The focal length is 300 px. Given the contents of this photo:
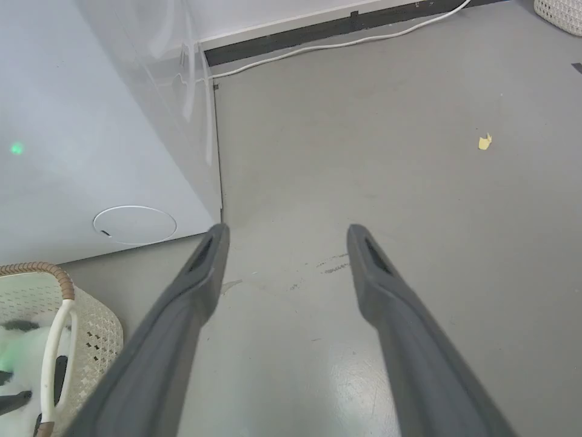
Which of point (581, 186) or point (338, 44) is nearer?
point (581, 186)

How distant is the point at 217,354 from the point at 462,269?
37.9 cm

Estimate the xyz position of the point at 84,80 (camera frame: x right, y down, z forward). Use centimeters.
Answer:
(-17.5, -11.7, 23.8)

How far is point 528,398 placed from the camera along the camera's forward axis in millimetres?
353

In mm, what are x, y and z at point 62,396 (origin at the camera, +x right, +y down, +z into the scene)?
(-228, 178, 279)

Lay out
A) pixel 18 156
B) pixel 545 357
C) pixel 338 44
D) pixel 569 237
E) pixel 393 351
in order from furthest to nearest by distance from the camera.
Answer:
pixel 338 44
pixel 569 237
pixel 545 357
pixel 18 156
pixel 393 351

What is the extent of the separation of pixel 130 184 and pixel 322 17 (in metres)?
0.65

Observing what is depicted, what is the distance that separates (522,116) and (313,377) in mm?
616

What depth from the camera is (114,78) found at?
0.797 ft

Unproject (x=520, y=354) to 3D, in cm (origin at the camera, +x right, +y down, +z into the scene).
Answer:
(29.4, 17.4, 37.9)

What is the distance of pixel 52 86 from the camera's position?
236 mm

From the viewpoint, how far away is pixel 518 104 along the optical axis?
0.59 m

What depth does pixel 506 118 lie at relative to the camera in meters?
0.58

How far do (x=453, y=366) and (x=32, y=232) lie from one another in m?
0.52

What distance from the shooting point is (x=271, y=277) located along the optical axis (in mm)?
470

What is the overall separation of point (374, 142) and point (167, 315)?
575mm

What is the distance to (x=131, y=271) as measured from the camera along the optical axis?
494mm

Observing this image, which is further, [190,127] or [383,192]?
[383,192]

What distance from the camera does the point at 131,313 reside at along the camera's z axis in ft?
1.49

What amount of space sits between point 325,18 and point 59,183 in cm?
70.1

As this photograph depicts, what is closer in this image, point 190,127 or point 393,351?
point 393,351

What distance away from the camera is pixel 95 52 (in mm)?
222

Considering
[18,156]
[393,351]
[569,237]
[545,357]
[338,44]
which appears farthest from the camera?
[338,44]
